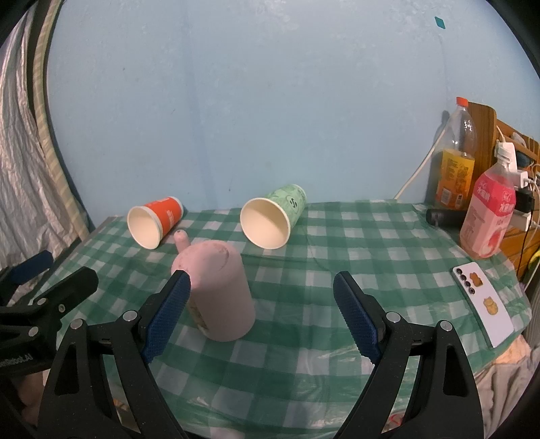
Which is further off, the surface at (256, 380) or the surface at (146, 124)? Measured from the camera, the farther of the surface at (256, 380) and the surface at (146, 124) is the surface at (146, 124).
Determine the distance from the surface at (278, 285) to the surface at (146, 124). In m, please. Taking depth into account, the surface at (278, 285) and the surface at (146, 124) are 0.425 m apart.
camera to the surface at (217, 157) distance pls
In m, please. The camera's distance to the surface at (217, 157) comes out to 0.409 m.
Is the surface at (269, 120) at less than 0.17 m from the camera? No.
I'd like to know the distance between the surface at (269, 120) and the surface at (256, 380). In m, please. The distance of the surface at (269, 120) from the surface at (256, 380) is about 0.396 m.
How far are the surface at (191, 273) and the surface at (275, 239) from each other (m)? The estimated distance from the surface at (275, 239) to the surface at (191, 273) is 0.194 m.
Camera-to-surface at (275, 239) range (m)? The estimated depth of the surface at (275, 239) from the camera is 0.342 m.
Estimate the distance between the camera and the surface at (191, 273). In m, please. Looking through the camera, the surface at (191, 273) is about 0.167 m away.
